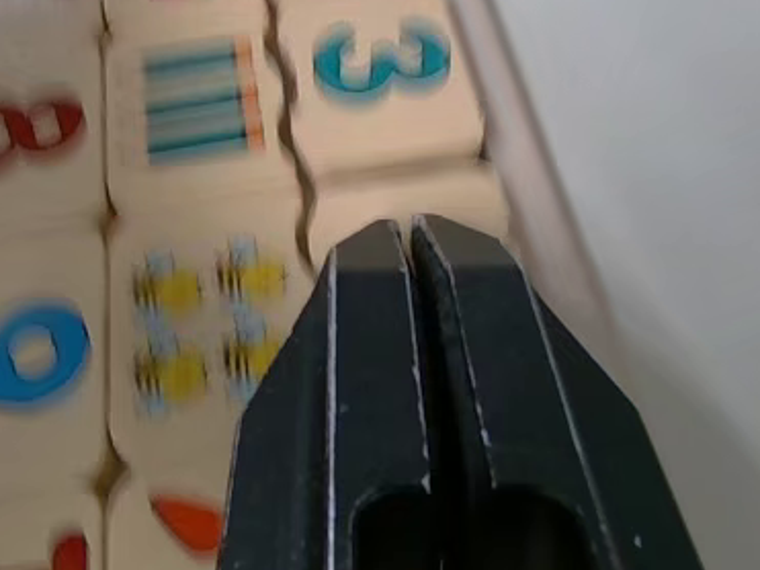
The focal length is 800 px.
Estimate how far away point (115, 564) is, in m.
0.090
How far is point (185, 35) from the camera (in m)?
0.130
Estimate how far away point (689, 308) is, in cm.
10.6
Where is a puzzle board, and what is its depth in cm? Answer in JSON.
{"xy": [125, 39], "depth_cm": 13.1}
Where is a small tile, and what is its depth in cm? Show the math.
Location: (212, 286)
Edge pixels: (209, 199), (209, 460)
Size in pixels = 460 − 199 = 261 px
Actual size ≈ 3.6 cm
Depth = focal length × actual size / size in pixels = 800 × 3.6 / 261 = 11.0 cm
